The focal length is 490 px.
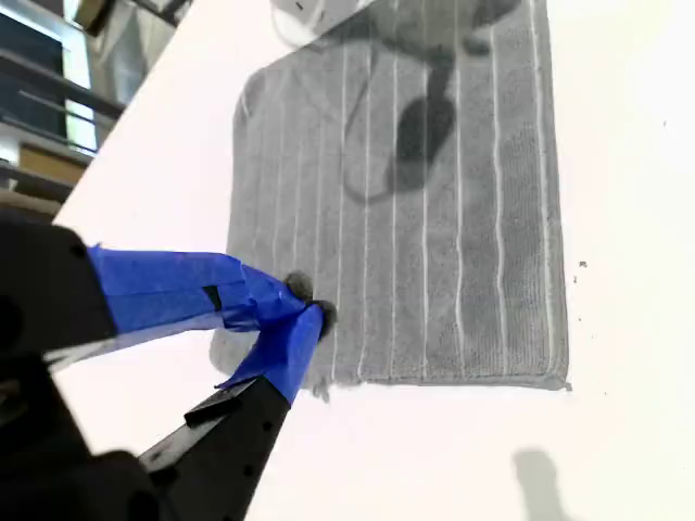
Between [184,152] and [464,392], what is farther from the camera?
[184,152]

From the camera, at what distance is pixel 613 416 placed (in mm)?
222

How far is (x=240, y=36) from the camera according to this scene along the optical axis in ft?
1.734

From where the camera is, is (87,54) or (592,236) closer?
(592,236)

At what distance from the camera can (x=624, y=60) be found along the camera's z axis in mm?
254

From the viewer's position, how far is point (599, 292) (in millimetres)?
237

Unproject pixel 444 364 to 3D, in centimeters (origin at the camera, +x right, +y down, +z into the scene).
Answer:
(5.3, 6.0, 28.0)

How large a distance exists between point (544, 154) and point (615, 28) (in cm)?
7.4

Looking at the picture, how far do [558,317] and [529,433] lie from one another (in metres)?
0.059

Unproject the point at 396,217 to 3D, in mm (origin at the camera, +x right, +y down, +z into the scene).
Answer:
(30, -28, 328)

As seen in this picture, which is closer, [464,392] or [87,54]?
[464,392]

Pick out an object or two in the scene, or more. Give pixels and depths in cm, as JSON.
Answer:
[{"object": "towel", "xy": [434, 217], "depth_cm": 30.8}]

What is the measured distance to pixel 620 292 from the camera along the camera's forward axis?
0.231 metres

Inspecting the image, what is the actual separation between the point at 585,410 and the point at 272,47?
419mm

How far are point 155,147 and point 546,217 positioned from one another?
0.510 m

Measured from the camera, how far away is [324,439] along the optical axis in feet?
1.081

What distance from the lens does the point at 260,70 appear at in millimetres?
483

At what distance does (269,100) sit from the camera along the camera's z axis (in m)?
0.467
